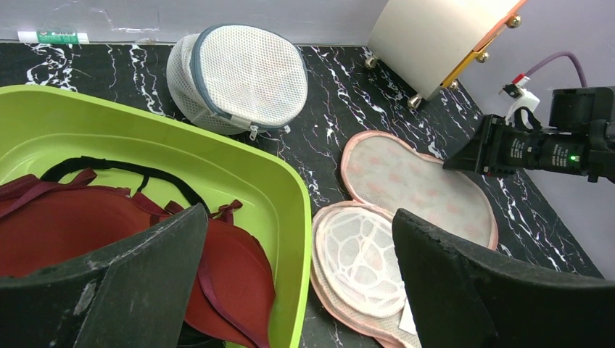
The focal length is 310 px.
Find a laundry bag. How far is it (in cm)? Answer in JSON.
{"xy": [236, 67], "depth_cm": 40.4}
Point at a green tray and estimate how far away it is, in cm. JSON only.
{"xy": [60, 125], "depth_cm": 34.6}
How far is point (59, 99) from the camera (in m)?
0.323
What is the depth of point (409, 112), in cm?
65.1
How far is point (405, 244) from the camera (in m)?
0.128
